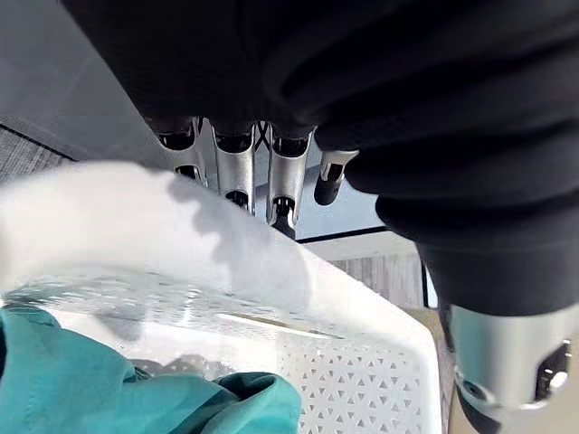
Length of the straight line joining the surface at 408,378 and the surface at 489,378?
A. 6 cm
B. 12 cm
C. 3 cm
B

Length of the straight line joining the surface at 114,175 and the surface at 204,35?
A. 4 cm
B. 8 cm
A

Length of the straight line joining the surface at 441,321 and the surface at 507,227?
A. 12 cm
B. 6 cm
B

